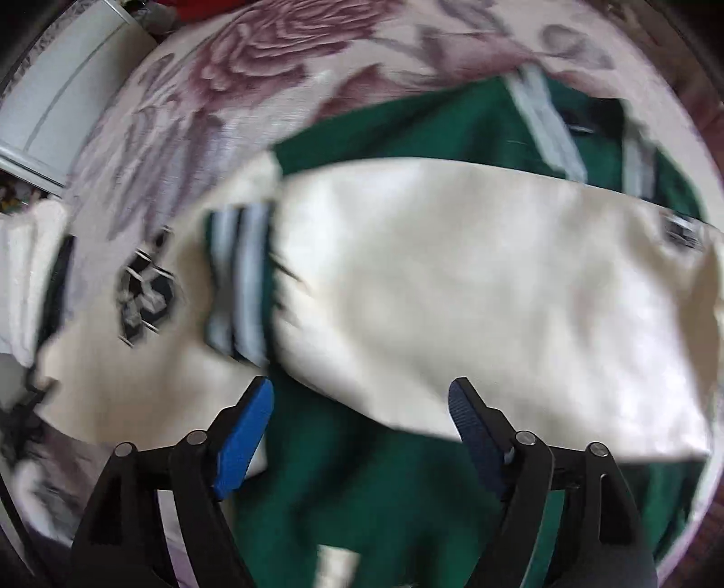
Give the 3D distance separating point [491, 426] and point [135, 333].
0.280 m
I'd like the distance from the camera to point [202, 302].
0.185 m
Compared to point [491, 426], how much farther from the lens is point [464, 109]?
0.104 m
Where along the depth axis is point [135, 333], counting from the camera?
0.197 m
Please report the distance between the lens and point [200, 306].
0.185 m
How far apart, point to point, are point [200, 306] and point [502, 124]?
0.282 m
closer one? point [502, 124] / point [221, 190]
Point [502, 124]
